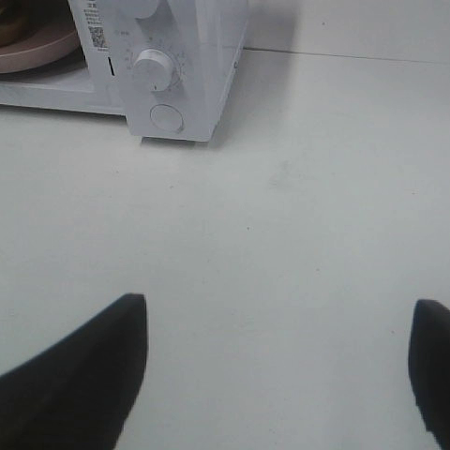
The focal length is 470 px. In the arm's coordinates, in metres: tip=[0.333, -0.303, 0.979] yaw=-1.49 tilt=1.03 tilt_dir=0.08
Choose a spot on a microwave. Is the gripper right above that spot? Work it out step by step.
Microwave: at (186, 56)
Spot straight below the gripper: below the picture
Offset right in the picture ≈ -0.087 m
Offset up in the picture ≈ 0.346 m
Picture right, in the arm's axes = (cos(yaw), sin(yaw)) = (cos(-1.49), sin(-1.49)) = (0.081, -0.997)
Picture up, in the arm's axes = (-sin(yaw), cos(yaw)) = (0.997, 0.081)
Move = offset right · picture right + offset up · picture up = -0.087 · (0.081, -0.997) + 0.346 · (0.997, 0.081) = (0.338, 0.115) m
Goal = tip + move = (0.333, -0.303) + (0.338, 0.115) = (0.671, -0.188) m
Distance to move = √(0.338² + 0.115²) = 0.357 m
Lined up (within 0.02 m)? 0.357 ≥ 0.02, so no
